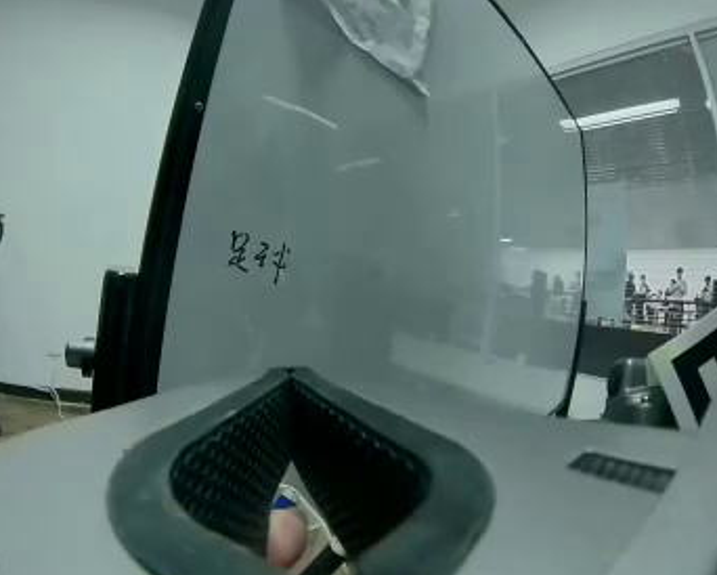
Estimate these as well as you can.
I want the one farther from the camera, pixel (x=57, y=269) or pixel (x=367, y=250). pixel (x=57, y=269)
Please tell me the depth of pixel (x=93, y=173) as seen from the camera. Give it in cm. Roughly is fine. 137 centimetres
Tell me if pixel (x=214, y=124) is nearer to the camera than 30 centimetres. Return a boolean. true
Judging by depth only, is pixel (x=17, y=231) nearer to the viewer than pixel (x=166, y=87)? Return a boolean. true
